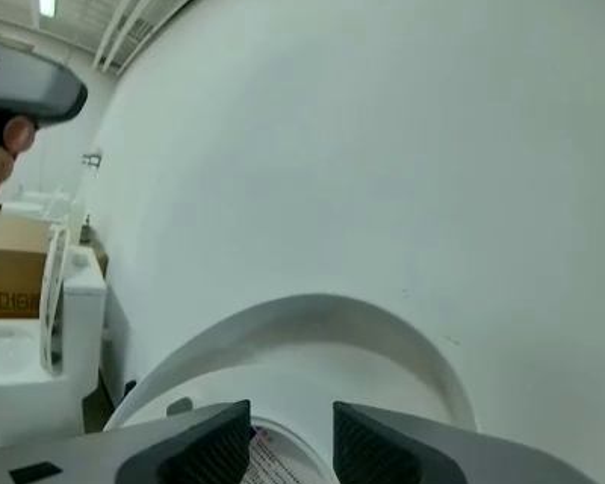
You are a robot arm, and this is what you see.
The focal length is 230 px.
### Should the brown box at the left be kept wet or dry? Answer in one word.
Dry

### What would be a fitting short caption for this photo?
Gripper beside a white wall

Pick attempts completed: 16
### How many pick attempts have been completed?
16 pick attempts have been completed.

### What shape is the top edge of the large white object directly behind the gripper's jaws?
Its top edge is a rounded arch.

### Could you check which is nearer to the camera, the point at pixel (307, 327) or the point at (251, 226)?
The point at pixel (307, 327).

